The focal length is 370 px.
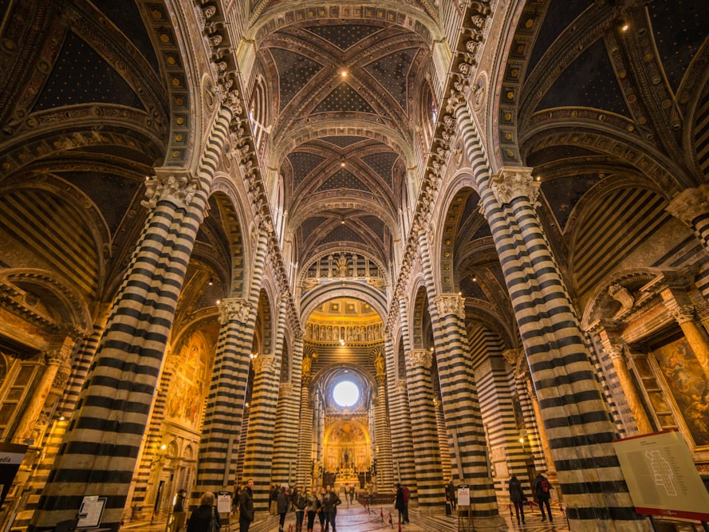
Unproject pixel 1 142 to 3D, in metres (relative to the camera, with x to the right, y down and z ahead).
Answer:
(-8.79, -3.08, 8.90)

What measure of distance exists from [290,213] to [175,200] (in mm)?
14067

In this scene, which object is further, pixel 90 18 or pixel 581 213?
pixel 581 213

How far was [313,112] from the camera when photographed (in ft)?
59.4

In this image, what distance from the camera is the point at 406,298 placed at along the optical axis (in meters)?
18.7

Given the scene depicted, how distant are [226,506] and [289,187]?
1724 centimetres

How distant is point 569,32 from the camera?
332 inches

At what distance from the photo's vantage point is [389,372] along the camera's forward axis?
23434 millimetres

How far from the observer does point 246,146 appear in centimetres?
1151

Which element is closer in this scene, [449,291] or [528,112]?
[528,112]

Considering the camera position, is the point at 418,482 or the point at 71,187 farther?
the point at 418,482

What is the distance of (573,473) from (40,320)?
1479 centimetres

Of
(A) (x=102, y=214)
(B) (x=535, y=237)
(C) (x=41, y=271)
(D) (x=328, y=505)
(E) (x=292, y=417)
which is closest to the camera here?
(B) (x=535, y=237)

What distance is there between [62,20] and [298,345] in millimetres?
18681

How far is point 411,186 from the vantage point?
17461mm

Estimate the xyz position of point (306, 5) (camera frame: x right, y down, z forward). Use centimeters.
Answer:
(-183, -991, 1397)

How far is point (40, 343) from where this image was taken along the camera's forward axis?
1183cm

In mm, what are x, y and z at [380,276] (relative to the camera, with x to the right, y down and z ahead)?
(1848, 761, 27221)

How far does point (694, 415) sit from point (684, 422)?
0.36 meters

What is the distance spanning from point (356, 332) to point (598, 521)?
28.3m

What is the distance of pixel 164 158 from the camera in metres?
8.59

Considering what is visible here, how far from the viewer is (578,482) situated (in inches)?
219

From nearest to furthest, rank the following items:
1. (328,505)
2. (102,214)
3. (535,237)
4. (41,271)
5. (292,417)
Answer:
(535,237), (328,505), (41,271), (102,214), (292,417)
